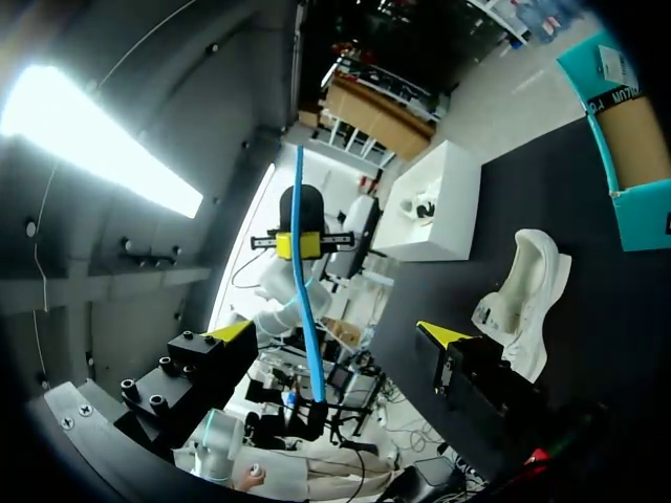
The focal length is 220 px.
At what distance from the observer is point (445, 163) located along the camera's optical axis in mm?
496

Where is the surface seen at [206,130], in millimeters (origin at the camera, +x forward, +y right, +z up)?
(2800, -2139, 1903)

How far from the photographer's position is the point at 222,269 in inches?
176.45

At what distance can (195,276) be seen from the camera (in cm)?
380.4

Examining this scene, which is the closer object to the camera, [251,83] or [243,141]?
[251,83]

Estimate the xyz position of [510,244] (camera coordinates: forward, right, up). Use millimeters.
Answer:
(371, 371, 5)

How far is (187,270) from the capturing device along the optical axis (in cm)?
338.2

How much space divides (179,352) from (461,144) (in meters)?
2.769

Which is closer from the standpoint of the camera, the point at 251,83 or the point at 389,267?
the point at 389,267

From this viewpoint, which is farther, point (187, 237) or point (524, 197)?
point (187, 237)

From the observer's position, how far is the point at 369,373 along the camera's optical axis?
1855 millimetres

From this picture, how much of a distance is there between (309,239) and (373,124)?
3602mm

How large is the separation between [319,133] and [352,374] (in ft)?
16.541

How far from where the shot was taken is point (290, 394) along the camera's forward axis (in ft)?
5.602

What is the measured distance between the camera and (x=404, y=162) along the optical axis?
3.872 m

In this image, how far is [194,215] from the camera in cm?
216.2

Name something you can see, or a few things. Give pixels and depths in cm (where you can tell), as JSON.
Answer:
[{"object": "insole", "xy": [305, 294]}, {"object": "shoe", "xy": [524, 304], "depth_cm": 27.2}]

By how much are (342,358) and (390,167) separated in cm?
396.3
